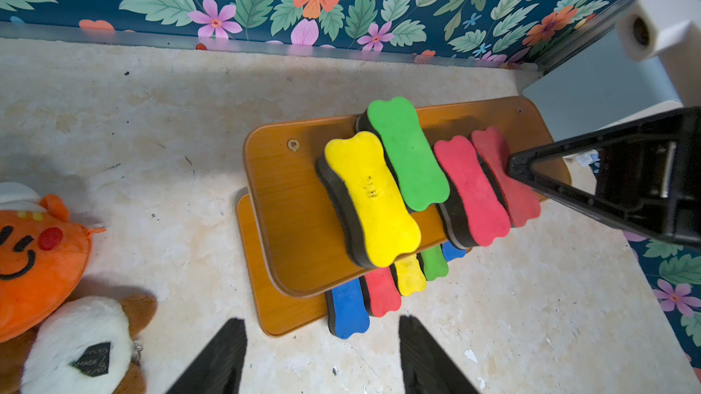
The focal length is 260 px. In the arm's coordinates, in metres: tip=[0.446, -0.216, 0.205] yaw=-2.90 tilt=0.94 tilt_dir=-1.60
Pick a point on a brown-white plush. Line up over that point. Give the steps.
Brown-white plush: pixel (65, 369)
Spot straight below the gripper: (263, 316)
Error right in the picture: about -0.131 m
Error up in the picture: about -0.029 m
Picture right, in the arm's axes = (cos(yaw), sin(yaw)) = (cos(-2.90), sin(-2.90)) = (-0.971, -0.239)
Picture up, in the arm's axes = (-sin(yaw), cos(yaw)) = (0.239, -0.971)
Move = error right * picture right + error up * picture up = -0.131 * (-0.971, -0.239) + (-0.029) * (0.239, -0.971) = (0.120, 0.059) m
Target = tip + move = (0.446, -0.216) + (0.120, 0.059) = (0.566, -0.157) m
Length of the move = sqrt(0.120^2 + 0.059^2) = 0.134 m
Already lined up (within 0.02 m)? 0.134 >= 0.02, so no
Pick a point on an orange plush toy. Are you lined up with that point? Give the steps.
Orange plush toy: pixel (26, 250)
Spot straight below the gripper: (263, 316)
Error right in the picture: about -0.165 m
Error up in the picture: about 0.040 m
Picture right, in the arm's axes = (cos(yaw), sin(yaw)) = (cos(-2.90), sin(-2.90)) = (-0.971, -0.239)
Picture up, in the arm's axes = (-sin(yaw), cos(yaw)) = (0.239, -0.971)
Move = error right * picture right + error up * picture up = -0.165 * (-0.971, -0.239) + 0.040 * (0.239, -0.971) = (0.170, 0.001) m
Target = tip + move = (0.446, -0.216) + (0.170, 0.001) = (0.616, -0.215) m
Length of the move = sqrt(0.170^2 + 0.001^2) = 0.170 m
Lined up (within 0.02 m)? 0.170 >= 0.02, so no
